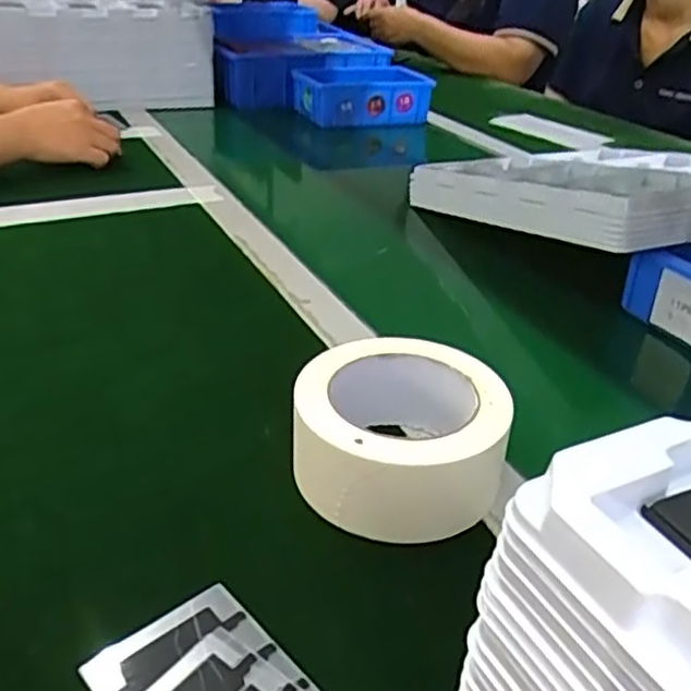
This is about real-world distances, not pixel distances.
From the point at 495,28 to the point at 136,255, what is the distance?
4.044 feet

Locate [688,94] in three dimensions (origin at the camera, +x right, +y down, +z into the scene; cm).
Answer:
(58.4, -42.8, 121.0)

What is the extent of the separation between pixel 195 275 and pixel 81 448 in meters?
0.239

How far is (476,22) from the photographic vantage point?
1.618 m

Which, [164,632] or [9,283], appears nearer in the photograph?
[164,632]

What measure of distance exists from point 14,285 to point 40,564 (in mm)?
305

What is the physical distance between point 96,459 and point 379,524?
0.526 feet

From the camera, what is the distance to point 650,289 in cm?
55.5

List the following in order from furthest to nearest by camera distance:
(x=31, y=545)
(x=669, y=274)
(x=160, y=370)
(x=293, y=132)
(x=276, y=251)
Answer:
(x=293, y=132) → (x=276, y=251) → (x=669, y=274) → (x=160, y=370) → (x=31, y=545)

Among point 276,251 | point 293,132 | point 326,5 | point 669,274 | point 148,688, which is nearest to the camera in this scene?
point 148,688

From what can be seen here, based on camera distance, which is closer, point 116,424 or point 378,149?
point 116,424

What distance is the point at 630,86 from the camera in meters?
1.327

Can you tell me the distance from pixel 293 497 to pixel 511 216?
14.46 inches

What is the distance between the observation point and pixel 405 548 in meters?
0.344

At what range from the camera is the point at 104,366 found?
472 millimetres

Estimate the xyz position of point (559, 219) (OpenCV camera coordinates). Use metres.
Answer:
(0.177, -0.104, 0.585)

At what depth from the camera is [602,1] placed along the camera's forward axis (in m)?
1.284

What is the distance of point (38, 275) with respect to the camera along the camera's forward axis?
59.3 centimetres

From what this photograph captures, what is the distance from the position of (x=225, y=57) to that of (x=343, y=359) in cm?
85.3

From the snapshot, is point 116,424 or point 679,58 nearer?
point 116,424

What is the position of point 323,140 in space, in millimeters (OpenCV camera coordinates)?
(-35, -325, 1123)

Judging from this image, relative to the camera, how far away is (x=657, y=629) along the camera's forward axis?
143 mm

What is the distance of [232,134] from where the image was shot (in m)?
1.212
